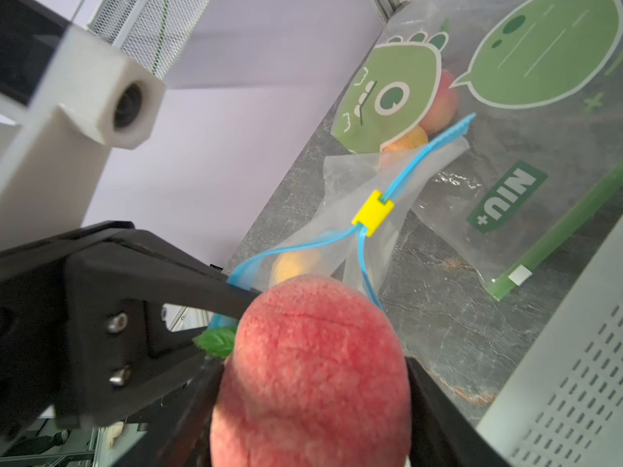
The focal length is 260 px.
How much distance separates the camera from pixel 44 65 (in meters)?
0.090

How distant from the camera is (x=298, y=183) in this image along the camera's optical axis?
1.823ft

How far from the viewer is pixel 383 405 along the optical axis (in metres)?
0.072

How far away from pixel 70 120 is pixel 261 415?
0.117m

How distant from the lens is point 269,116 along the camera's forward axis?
0.580 metres

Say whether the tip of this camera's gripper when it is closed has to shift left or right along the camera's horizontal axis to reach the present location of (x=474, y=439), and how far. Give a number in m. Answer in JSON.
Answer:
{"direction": "right", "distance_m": 0.039}

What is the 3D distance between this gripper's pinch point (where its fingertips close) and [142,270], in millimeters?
76

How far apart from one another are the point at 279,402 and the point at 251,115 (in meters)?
0.581

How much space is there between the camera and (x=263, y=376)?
0.074 metres

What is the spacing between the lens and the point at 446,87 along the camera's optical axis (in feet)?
0.953

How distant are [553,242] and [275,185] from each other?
0.535 meters

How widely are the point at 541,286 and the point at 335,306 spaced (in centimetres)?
23.7

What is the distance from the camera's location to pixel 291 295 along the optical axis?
86 millimetres

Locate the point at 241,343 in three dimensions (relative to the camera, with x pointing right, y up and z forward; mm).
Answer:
(-22, -32, 83)

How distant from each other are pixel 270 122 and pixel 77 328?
0.559 metres

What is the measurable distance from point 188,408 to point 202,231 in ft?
1.977

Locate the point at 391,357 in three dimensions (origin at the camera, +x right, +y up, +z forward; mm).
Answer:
(24, -34, 78)

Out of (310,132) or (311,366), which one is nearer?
(311,366)

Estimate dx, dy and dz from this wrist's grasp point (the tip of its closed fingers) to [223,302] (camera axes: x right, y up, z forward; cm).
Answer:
(-3.8, 2.0, 2.0)

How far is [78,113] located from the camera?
0.091 m

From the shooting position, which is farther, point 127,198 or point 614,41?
point 127,198

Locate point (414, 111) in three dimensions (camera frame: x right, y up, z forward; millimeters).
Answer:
(120, 133, 304)

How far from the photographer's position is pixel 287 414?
0.229ft

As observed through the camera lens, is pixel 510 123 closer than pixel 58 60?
No

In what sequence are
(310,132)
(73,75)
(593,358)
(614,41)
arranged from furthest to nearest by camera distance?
(310,132) → (614,41) → (593,358) → (73,75)

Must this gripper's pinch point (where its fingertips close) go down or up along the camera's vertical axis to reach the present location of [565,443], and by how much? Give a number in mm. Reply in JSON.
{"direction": "down", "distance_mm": 60}

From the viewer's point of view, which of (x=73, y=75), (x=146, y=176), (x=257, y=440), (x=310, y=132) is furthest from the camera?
(x=310, y=132)
